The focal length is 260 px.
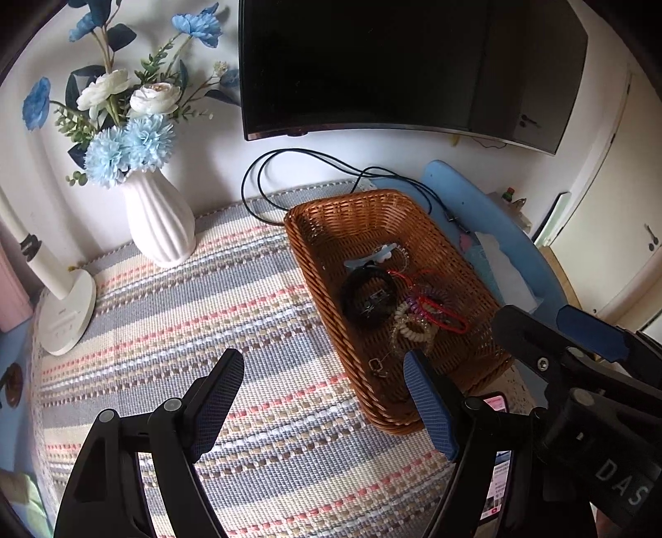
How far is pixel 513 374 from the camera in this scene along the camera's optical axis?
260 mm

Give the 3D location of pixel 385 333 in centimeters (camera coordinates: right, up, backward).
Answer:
(6.6, -5.6, -27.3)

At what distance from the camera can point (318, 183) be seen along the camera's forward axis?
45.5cm

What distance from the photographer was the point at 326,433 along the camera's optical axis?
223 millimetres

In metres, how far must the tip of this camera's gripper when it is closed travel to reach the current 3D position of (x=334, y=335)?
0.090

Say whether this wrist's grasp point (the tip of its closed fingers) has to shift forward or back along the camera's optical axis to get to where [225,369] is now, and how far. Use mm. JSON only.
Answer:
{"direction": "back", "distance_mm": 38}

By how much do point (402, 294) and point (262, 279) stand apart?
0.179 metres

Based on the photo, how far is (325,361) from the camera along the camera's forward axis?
26.8 cm

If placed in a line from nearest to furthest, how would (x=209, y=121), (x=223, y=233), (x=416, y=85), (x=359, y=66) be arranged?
(x=359, y=66) < (x=416, y=85) < (x=209, y=121) < (x=223, y=233)

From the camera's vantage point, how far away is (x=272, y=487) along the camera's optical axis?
0.185 meters

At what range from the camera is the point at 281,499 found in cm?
17.8

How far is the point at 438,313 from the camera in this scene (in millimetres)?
274

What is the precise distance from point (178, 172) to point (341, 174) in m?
0.296

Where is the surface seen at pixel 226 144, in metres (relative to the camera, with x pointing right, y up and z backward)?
(-0.151, 0.209, -0.326)

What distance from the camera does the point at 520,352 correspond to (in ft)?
0.254

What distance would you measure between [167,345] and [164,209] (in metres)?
0.167

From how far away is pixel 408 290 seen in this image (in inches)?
12.03

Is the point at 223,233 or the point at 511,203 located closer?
the point at 223,233

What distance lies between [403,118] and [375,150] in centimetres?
16.0

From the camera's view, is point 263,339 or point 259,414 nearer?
point 259,414

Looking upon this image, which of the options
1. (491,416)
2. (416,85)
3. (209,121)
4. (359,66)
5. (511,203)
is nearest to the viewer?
(491,416)

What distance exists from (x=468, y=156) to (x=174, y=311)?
739 millimetres

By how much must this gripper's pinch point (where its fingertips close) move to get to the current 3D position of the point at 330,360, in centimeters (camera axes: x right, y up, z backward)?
(0.5, -5.0, -13.8)

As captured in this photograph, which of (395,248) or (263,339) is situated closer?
(263,339)

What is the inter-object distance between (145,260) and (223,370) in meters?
0.347

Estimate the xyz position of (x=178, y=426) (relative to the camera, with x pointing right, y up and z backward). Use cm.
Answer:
(-4.6, -4.6, -6.1)

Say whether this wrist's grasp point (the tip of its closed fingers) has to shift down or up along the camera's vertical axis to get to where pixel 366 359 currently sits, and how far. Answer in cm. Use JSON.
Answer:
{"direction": "down", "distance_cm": 4.7}
